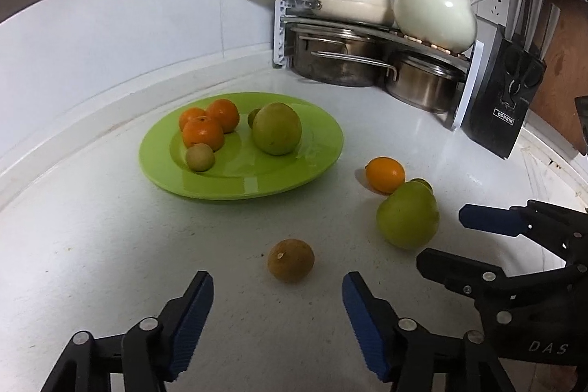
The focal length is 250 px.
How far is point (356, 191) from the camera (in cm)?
22.1
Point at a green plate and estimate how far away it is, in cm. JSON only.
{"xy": [240, 185], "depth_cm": 19.9}
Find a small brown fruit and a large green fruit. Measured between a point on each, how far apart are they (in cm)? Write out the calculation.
Small brown fruit: at (291, 261), depth ≈ 14.5 cm
Large green fruit: at (276, 134), depth ≈ 22.5 cm
Offset across the image ≈ 10.0 cm
Depth offset = 22.5 − 14.5 = 8.0 cm
Straight-line distance = √(offset across the image² + depth offset²) = √(10.0² + 8.0²) = 12.8 cm
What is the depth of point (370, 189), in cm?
22.5
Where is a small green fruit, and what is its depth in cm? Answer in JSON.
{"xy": [418, 186], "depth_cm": 15.7}
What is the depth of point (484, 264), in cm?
8.9
